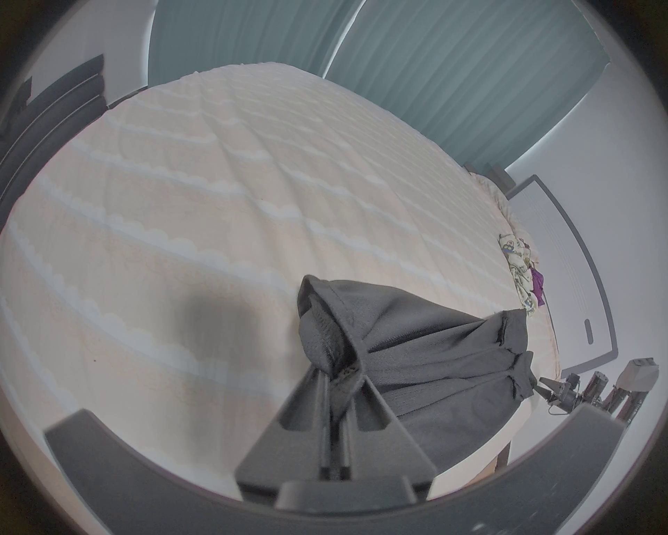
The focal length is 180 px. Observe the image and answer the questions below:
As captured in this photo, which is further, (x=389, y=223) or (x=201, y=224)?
(x=389, y=223)

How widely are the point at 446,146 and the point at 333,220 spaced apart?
1.693m

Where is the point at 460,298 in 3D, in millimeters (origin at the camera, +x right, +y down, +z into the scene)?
(205, 50, 253)

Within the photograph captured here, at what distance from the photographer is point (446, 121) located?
3.315 ft

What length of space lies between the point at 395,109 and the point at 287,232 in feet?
4.932

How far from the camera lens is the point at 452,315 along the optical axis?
203 mm

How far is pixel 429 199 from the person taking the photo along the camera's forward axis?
0.370 m

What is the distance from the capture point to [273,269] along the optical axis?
14.4 cm

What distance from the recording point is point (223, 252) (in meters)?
0.130

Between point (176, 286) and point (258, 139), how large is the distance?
8.59 inches

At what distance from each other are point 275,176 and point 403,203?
21.8cm

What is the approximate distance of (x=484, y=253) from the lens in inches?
16.06

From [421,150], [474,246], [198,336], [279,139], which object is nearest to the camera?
[198,336]

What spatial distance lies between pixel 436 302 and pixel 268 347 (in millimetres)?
211

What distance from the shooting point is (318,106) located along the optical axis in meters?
0.384

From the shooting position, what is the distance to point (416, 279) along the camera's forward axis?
0.220 meters

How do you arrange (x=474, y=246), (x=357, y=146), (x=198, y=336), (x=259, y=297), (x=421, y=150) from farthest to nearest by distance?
(x=421, y=150) → (x=474, y=246) → (x=357, y=146) → (x=259, y=297) → (x=198, y=336)

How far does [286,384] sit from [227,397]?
0.041m

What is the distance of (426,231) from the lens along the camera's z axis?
0.289m

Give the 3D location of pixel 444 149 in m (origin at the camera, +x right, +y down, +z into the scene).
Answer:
(0.951, -1.018, 1.225)

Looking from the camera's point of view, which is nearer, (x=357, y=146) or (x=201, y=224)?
(x=201, y=224)

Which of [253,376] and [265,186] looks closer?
[253,376]

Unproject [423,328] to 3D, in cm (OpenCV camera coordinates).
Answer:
(9.6, 6.5, 17.5)
